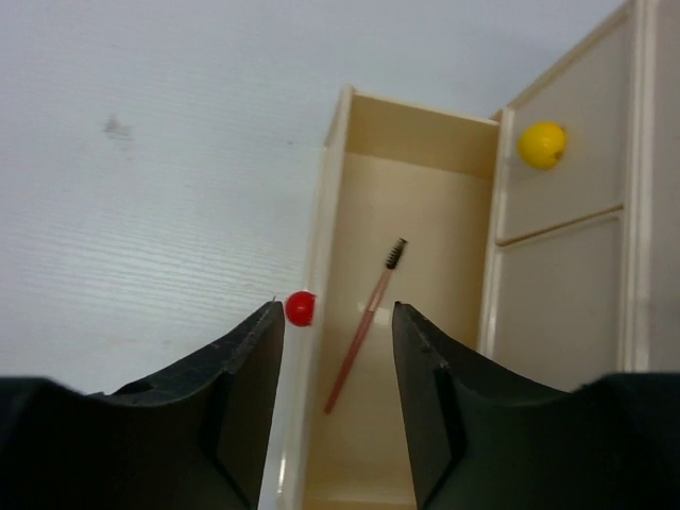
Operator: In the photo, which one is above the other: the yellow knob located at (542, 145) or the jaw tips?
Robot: the yellow knob located at (542, 145)
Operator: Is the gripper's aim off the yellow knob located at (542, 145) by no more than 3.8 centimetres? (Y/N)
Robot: N
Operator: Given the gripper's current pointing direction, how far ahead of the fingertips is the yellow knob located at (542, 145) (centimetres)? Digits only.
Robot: 6.2
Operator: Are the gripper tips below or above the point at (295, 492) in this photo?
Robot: above
